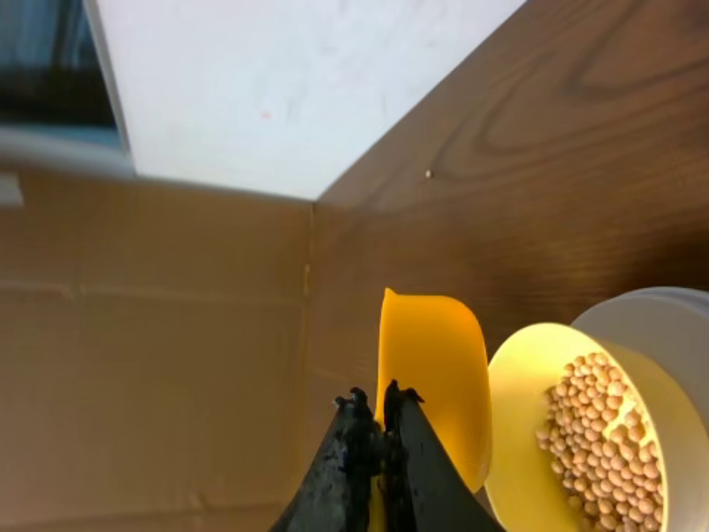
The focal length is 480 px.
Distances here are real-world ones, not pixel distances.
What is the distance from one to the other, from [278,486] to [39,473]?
1.319 ft

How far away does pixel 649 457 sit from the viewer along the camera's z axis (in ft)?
0.69

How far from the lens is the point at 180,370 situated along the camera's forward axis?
88.2 centimetres

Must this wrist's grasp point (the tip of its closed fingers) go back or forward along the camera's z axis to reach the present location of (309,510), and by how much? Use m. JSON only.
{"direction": "back", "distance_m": 0.032}

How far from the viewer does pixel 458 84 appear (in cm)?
49.6

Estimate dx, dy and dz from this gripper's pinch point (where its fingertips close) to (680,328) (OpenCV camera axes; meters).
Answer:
(0.146, -0.006, 0.117)

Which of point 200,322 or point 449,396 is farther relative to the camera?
point 200,322

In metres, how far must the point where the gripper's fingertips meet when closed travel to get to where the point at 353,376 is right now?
0.62

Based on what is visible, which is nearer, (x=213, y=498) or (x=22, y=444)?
(x=22, y=444)

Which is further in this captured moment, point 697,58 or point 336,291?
point 336,291

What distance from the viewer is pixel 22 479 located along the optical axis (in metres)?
0.79

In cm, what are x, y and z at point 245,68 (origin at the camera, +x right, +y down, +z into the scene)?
(-12.3, -22.4, 54.4)

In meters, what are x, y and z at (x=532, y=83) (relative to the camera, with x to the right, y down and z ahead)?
(0.145, -0.149, 0.385)

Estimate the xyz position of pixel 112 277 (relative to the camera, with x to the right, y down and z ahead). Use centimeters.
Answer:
(-43.2, 2.0, 86.4)

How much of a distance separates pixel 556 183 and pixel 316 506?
33.7 centimetres

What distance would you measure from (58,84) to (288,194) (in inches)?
16.66

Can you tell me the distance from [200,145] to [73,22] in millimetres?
234

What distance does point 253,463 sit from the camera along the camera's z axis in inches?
35.69

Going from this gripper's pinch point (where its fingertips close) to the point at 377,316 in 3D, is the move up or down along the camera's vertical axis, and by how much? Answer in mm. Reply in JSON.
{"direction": "down", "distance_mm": 33}

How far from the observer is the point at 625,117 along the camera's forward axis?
0.973ft

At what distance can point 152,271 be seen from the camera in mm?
888

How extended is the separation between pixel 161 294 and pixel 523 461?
768 millimetres

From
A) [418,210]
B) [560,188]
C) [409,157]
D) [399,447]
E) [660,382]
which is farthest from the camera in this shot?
[409,157]

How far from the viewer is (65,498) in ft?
2.63

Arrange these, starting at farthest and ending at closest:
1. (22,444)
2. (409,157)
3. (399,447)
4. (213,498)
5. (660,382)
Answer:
1. (213,498)
2. (22,444)
3. (409,157)
4. (660,382)
5. (399,447)

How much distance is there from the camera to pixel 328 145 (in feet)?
2.40

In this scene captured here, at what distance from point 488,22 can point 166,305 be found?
28.20 inches
